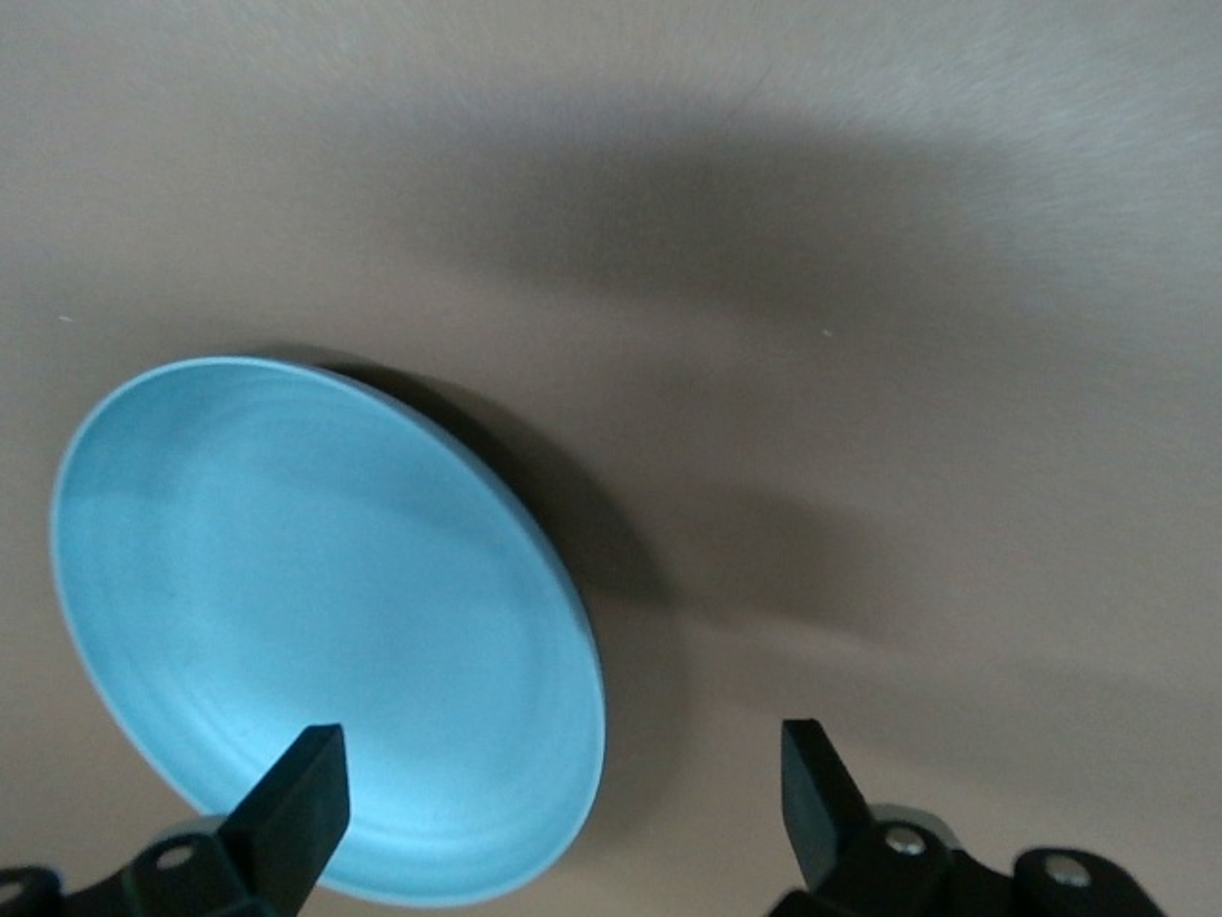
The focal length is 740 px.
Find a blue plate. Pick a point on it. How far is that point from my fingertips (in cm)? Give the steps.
Where the fingertips would meet: at (567, 730), depth ~ 16.4 cm
Blue plate: at (316, 614), depth ~ 26.0 cm
Ahead = object depth - fingertip depth = 26.0 - 16.4 = 9.6 cm
Right of the fingertips ~ -9.5 cm
Down from the fingertips ~ -0.6 cm
Total distance = sqrt(ahead**2 + right**2 + down**2) = sqrt(9.6**2 + (-9.5)**2 + (-0.6)**2) = 13.5 cm
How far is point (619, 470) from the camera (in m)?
0.21
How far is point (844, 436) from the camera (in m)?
0.19
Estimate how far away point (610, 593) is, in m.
0.22
